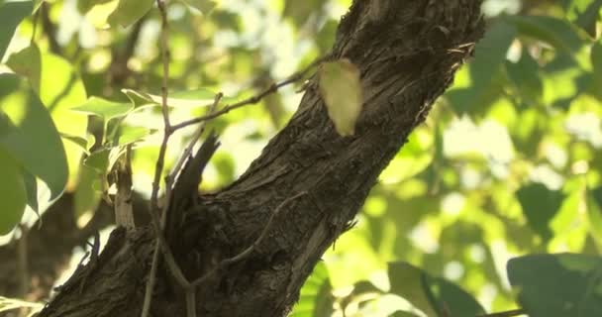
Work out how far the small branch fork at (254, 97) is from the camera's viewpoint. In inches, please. 37.9in.
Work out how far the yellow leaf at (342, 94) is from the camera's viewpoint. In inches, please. 35.7in.
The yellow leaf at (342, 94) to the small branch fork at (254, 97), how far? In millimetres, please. 83mm.
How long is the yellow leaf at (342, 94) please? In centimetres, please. 5.1cm.
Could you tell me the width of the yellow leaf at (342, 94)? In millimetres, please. 27mm.
